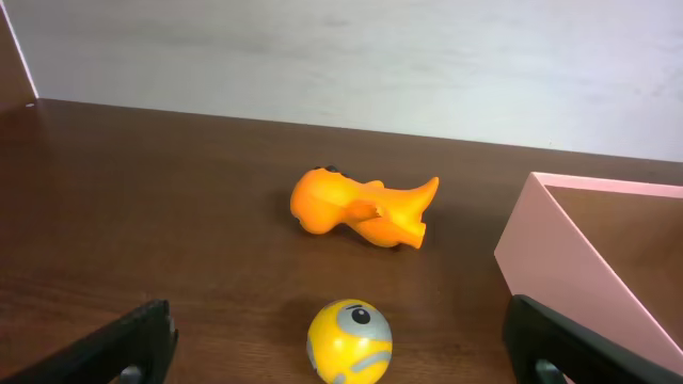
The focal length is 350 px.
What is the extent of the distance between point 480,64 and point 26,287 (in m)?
0.62

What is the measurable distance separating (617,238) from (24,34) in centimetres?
88.0

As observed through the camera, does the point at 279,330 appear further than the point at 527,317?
Yes

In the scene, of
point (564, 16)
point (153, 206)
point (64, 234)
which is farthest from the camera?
point (564, 16)

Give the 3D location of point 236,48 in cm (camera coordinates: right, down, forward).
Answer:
(-17.3, -23.3, 55.7)

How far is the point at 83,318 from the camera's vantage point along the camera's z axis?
26.4 centimetres

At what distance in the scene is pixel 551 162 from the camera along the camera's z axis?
1.886 feet

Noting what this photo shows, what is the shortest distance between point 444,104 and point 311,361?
488mm

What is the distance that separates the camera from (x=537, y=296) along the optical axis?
0.29 metres

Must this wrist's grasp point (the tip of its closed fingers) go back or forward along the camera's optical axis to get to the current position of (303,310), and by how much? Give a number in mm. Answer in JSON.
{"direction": "forward", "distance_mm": 192}

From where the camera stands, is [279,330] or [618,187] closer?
[279,330]

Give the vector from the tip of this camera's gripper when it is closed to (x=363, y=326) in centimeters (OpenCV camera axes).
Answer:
(1.4, 5.3, 12.9)

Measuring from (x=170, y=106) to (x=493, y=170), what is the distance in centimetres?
55.9

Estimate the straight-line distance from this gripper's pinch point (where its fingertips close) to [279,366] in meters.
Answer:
0.18

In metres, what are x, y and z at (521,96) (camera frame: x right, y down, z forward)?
(0.299, -0.162, 0.579)

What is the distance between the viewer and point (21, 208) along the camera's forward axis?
1.194 ft

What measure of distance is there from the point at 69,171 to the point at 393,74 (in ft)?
1.56

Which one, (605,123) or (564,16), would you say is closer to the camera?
(564,16)

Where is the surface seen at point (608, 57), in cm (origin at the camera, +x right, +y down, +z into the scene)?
(41.8, -21.4, 54.0)

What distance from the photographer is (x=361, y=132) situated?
1.991 feet

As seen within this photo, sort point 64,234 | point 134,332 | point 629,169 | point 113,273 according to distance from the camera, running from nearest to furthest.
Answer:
point 134,332
point 113,273
point 64,234
point 629,169

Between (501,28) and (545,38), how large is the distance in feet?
0.24

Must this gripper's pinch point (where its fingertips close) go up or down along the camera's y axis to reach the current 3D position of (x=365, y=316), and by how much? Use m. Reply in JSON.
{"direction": "down", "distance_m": 0.049}

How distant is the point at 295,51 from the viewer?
0.56 metres

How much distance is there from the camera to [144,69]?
22.89 inches

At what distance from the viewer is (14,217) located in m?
0.35

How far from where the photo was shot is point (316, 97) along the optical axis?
594mm
